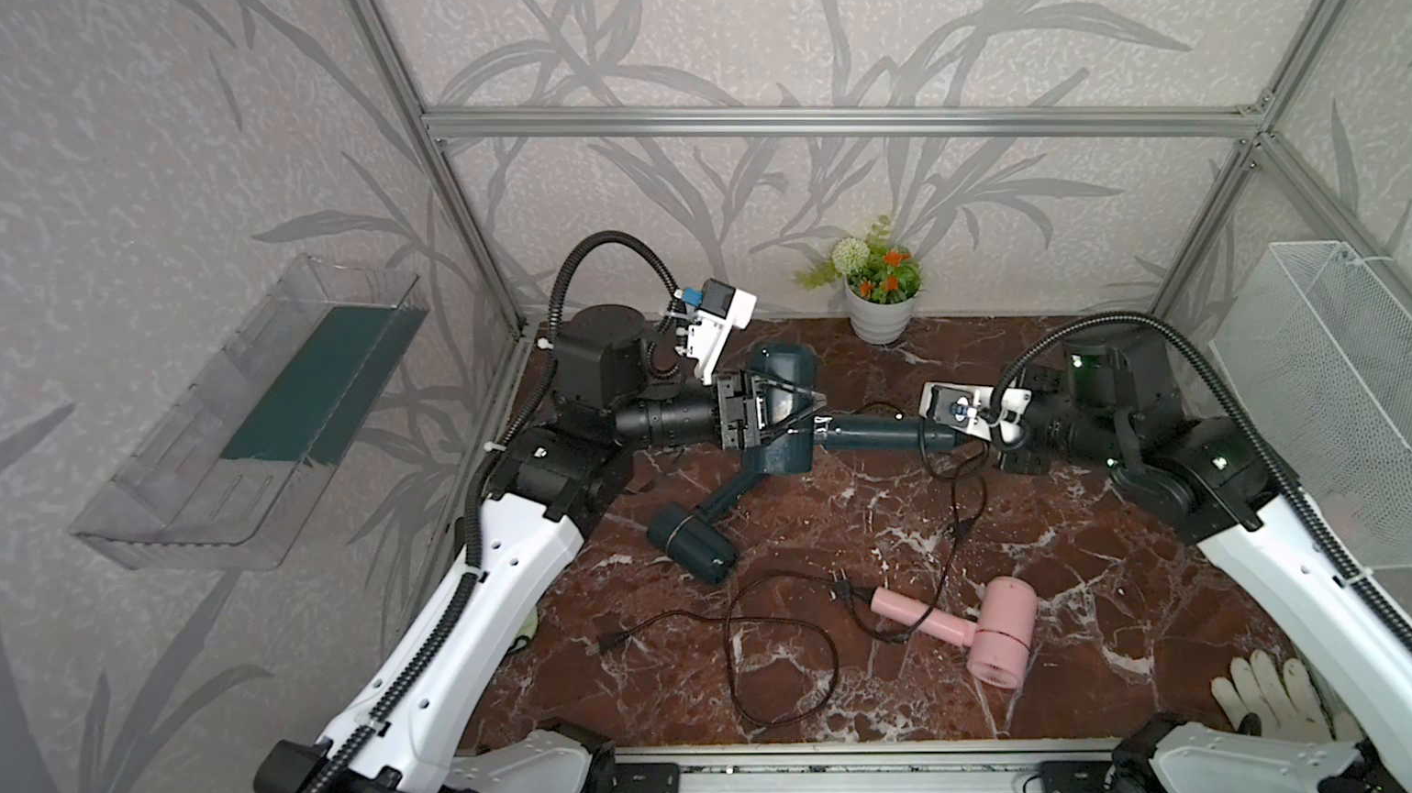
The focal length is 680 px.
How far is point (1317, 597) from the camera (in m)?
0.416
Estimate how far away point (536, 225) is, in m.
1.118
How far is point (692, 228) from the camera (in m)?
1.126
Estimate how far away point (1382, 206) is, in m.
0.797
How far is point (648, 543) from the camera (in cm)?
93.3
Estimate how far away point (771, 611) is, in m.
0.895
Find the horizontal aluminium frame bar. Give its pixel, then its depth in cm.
(1213, 122), 96.6 cm
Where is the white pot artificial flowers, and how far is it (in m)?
(882, 281), 1.077 m
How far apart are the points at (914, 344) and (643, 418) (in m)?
0.720
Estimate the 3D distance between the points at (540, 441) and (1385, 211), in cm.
95.7
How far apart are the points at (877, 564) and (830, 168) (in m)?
0.596
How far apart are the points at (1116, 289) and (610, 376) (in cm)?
101.7
